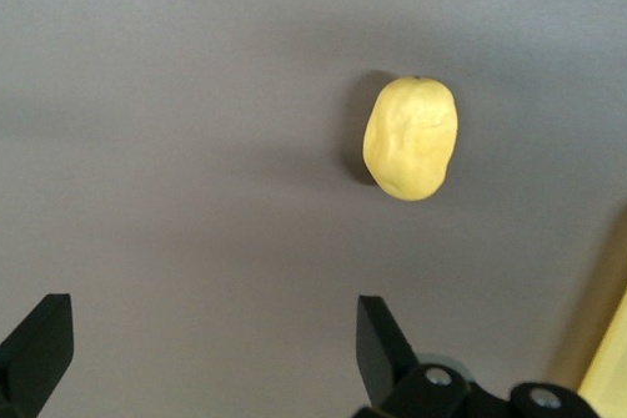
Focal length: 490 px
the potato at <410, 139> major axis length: 8.0 cm
